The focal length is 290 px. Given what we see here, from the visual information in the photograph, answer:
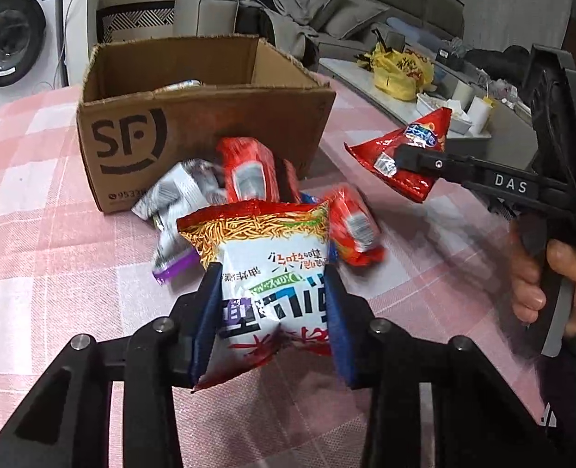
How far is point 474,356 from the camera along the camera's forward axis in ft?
0.215

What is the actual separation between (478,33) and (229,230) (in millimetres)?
4486

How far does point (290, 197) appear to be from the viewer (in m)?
0.209

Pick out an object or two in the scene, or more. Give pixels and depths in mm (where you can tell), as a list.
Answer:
- noodle bag (266, 258): 120 mm
- silver pack (178, 194): 191 mm
- pink checked table (26, 258)
- box (206, 129): 197 mm

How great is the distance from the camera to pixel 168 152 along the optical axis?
0.640ft

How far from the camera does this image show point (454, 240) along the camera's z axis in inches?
11.40

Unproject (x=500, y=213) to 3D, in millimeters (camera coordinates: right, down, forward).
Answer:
(349, -21, 369)

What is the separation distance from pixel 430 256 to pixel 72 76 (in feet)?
5.903

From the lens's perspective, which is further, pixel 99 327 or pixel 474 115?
pixel 474 115

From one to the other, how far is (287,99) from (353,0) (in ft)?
6.926

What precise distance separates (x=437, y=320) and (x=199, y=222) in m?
0.205

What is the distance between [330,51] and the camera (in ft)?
4.849

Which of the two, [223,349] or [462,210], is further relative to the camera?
[462,210]

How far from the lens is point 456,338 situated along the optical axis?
0.245 feet

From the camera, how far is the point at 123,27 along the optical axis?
1.364 meters

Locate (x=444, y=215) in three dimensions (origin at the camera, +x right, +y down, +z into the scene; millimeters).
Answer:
(196, -18, 317)

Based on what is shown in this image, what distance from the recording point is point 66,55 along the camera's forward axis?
0.947m
